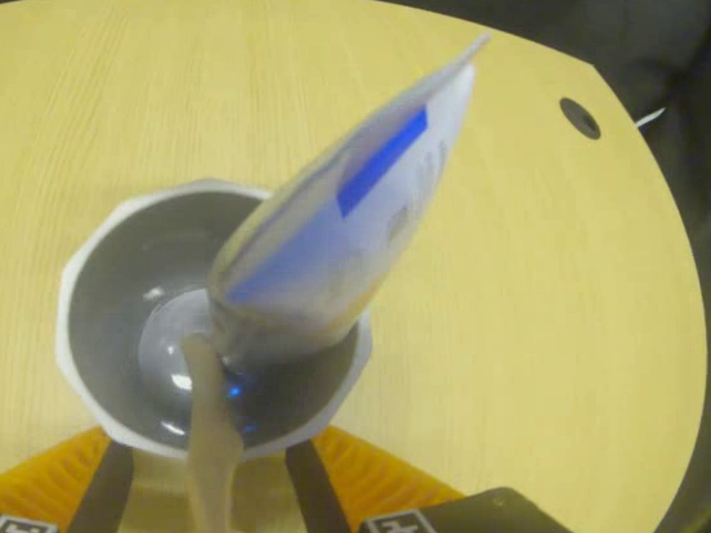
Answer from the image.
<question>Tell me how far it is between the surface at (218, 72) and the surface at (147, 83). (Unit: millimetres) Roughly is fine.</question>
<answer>49 millimeters</answer>
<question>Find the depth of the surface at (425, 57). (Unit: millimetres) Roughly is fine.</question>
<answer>309 millimeters</answer>
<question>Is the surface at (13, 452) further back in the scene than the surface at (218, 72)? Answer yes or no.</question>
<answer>no</answer>
